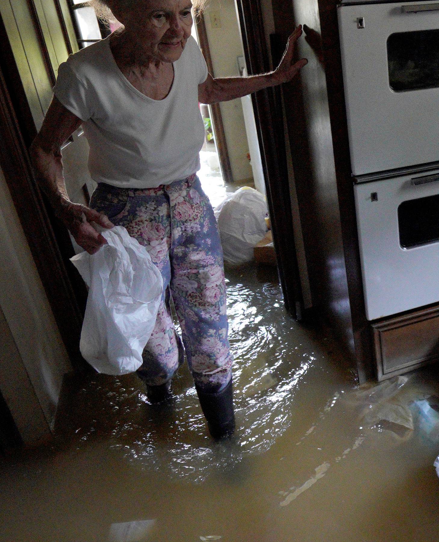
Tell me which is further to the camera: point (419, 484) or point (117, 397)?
point (117, 397)

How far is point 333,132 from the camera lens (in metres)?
1.35

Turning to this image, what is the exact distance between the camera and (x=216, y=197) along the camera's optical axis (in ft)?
13.2

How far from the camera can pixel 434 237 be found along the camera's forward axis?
1.52 meters

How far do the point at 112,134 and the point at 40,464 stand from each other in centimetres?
111

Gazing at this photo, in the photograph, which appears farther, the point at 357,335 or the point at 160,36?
the point at 357,335

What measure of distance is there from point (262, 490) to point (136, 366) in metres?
0.52

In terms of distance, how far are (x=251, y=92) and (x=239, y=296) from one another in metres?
1.21

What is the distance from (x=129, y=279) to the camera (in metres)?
1.21

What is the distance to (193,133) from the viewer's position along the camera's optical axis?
127 cm

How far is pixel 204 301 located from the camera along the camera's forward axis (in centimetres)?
141

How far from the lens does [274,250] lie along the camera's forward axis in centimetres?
238

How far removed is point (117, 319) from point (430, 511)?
94 cm

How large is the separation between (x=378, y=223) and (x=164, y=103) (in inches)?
29.3

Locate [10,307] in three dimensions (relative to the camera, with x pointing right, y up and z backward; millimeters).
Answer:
(-673, -117, -1490)

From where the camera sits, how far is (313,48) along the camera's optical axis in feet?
4.37

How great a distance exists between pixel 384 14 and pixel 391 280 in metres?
0.79

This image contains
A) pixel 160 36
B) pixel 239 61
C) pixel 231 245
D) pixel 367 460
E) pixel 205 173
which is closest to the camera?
pixel 160 36

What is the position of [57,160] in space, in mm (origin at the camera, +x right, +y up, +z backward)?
(-433, 296, -1219)

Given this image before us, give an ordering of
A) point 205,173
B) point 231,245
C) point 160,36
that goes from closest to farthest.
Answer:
point 160,36 < point 231,245 < point 205,173

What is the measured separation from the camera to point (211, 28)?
13.1 ft

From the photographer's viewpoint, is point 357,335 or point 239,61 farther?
point 239,61

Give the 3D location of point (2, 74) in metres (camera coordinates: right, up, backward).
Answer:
(-0.74, 0.68, -1.55)
